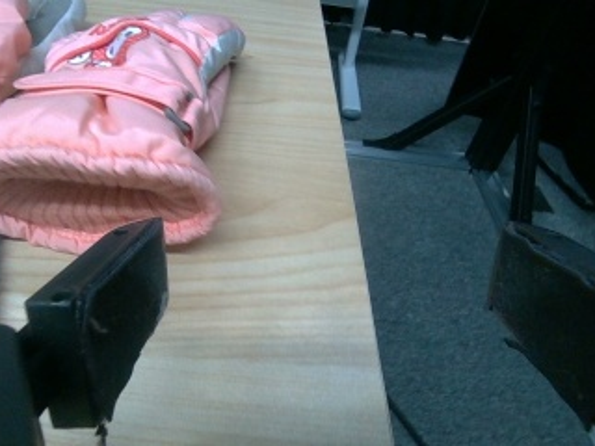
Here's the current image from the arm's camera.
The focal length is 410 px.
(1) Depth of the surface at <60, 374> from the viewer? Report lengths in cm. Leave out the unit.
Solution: 6.1
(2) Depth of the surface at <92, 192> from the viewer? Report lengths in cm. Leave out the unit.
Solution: 14.9
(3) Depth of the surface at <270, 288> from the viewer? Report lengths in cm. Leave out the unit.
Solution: 16.4
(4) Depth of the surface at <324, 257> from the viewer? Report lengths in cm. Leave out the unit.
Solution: 17.9
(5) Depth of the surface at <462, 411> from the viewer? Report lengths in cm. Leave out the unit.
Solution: 75.8
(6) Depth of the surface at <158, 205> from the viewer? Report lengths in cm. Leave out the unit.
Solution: 15.0
